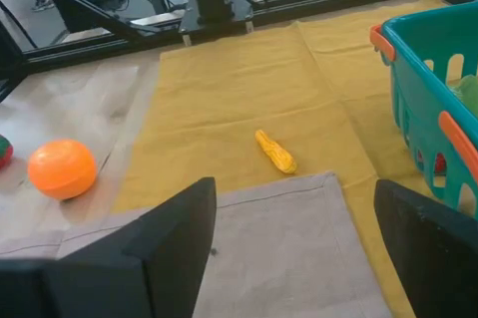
Under 16 centimetres from my fingertips to the dimpled orange at [62, 168]? No.
